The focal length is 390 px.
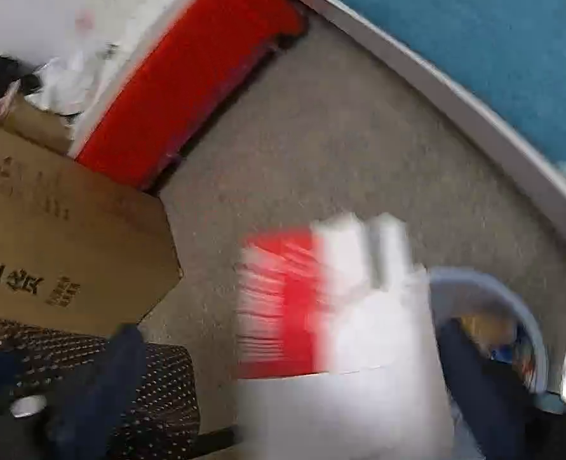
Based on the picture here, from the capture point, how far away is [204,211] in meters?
1.191

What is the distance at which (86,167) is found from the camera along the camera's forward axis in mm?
1140

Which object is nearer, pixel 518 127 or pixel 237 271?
pixel 518 127

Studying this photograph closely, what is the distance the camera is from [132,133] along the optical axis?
3.752 feet

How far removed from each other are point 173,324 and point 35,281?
43.7cm

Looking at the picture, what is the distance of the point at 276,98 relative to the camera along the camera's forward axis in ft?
3.735

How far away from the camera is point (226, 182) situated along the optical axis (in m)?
1.163

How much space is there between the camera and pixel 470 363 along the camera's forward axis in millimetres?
83

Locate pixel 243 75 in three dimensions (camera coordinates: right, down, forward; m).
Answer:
(-0.125, -0.484, 1.158)

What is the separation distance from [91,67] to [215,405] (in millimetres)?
1126

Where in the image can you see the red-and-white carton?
(340, 334)

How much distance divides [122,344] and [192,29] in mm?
1081

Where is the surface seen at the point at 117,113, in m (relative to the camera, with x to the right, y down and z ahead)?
(-0.500, -0.348, 1.072)

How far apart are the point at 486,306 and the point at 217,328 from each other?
2.258 feet

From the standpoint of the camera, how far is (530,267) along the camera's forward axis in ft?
1.906

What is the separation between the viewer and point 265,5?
1.002 metres

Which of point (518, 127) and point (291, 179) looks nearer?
point (518, 127)

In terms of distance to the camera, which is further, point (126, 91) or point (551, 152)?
point (126, 91)
